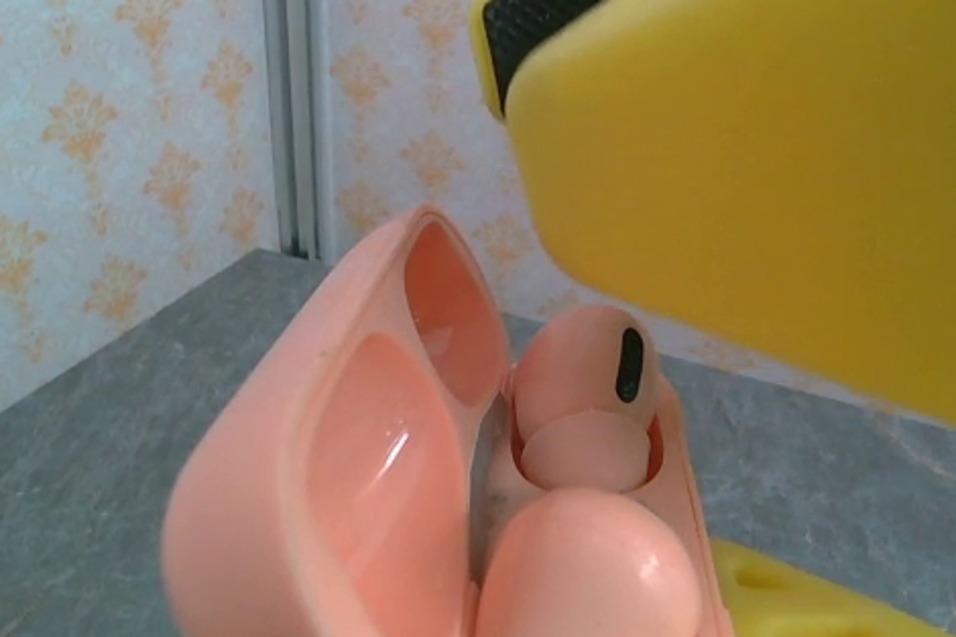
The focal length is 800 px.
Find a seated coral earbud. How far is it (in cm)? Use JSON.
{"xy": [592, 361], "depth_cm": 8.5}
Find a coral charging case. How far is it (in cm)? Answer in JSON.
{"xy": [322, 589], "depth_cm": 4.6}
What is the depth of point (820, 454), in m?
0.561
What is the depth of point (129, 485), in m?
0.462
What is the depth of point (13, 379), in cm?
50.7
